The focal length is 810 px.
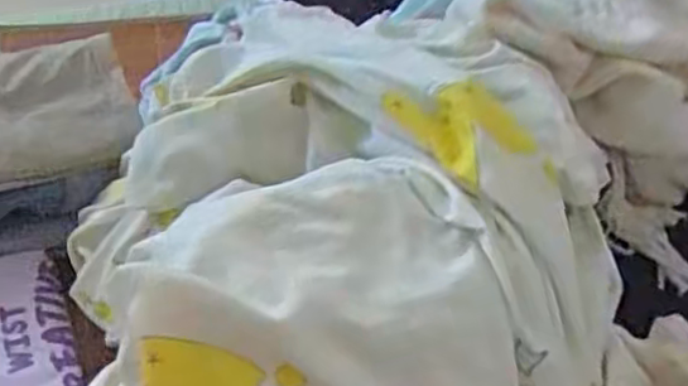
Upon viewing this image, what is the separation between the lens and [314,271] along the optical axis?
0.474m

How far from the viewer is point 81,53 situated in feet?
2.658

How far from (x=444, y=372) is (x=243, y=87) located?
0.868 feet

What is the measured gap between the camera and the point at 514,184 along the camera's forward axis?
21.47 inches

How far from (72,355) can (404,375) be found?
1.149ft

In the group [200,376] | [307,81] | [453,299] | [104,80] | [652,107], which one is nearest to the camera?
[200,376]

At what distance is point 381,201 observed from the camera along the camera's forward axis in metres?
0.518

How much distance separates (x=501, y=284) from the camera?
0.499m

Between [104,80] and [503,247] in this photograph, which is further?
[104,80]

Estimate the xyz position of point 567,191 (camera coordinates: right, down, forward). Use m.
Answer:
(0.142, -0.002, 0.591)

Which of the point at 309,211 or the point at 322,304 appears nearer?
the point at 322,304

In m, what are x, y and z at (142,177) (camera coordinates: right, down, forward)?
(-0.166, -0.012, 0.654)

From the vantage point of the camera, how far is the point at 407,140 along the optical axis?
23.25 inches

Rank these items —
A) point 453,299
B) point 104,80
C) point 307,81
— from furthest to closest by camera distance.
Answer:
point 104,80
point 307,81
point 453,299

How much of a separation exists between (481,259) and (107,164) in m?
0.389

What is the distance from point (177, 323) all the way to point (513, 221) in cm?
22.5

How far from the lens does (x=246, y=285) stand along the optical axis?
45.5 centimetres

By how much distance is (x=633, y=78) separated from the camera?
70.8 cm

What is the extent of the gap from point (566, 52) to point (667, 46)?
78 millimetres

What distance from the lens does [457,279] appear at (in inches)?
19.13

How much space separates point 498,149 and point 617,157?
217mm

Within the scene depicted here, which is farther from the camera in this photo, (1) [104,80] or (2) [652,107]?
(1) [104,80]

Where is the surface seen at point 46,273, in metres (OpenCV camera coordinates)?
(-0.289, 0.080, 0.755)
